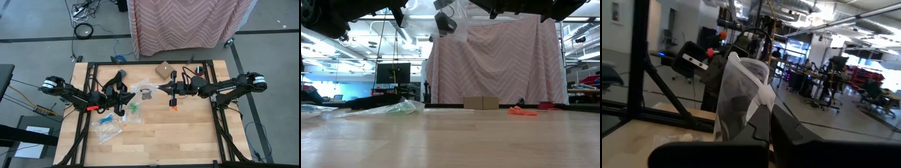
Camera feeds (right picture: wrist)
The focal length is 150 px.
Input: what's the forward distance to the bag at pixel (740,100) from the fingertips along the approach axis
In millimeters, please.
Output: 31 millimeters
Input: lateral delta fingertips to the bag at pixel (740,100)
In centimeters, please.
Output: 2.2 centimeters left
